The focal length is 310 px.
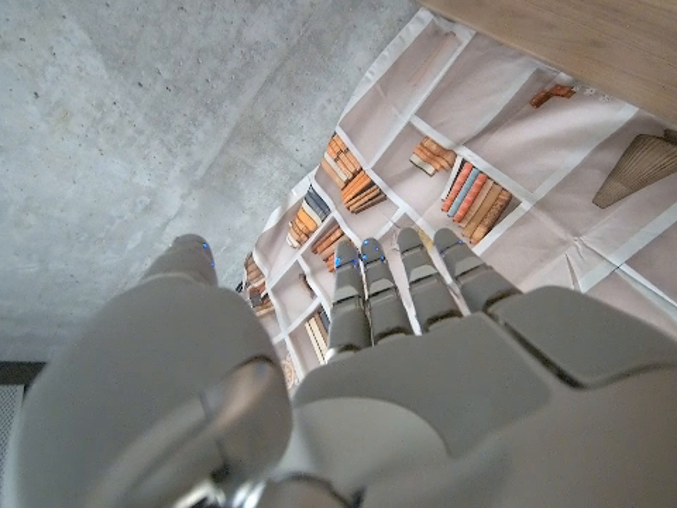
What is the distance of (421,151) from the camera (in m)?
0.73

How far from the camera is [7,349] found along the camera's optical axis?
102.9 centimetres

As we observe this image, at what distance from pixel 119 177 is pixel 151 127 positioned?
0.16 metres

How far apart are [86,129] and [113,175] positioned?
11.9cm

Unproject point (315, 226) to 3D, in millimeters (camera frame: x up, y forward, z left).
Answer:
(73, 915, 66)

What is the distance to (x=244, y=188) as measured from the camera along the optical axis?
104.0cm

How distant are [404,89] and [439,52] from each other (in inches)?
4.30

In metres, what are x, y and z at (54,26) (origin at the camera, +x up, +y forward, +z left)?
(0.408, 0.643, 0.553)

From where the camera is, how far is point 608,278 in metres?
0.44

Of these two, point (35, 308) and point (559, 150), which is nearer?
point (559, 150)

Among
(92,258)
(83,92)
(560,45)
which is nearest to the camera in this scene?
(560,45)

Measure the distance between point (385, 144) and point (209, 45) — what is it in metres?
0.47

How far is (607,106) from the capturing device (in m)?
0.50

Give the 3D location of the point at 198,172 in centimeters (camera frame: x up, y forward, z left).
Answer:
(21.8, 94.3, 41.1)

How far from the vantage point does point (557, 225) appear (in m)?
0.50

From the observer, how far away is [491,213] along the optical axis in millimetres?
578

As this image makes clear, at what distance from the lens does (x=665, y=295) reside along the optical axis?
399 millimetres

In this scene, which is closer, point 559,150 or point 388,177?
point 559,150

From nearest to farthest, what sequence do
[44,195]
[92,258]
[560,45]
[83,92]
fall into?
[560,45] → [83,92] → [44,195] → [92,258]

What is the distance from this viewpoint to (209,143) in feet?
2.97

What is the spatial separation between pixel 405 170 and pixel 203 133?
55.9 centimetres

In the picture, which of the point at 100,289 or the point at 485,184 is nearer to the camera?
the point at 485,184

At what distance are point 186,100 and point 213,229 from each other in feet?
1.27
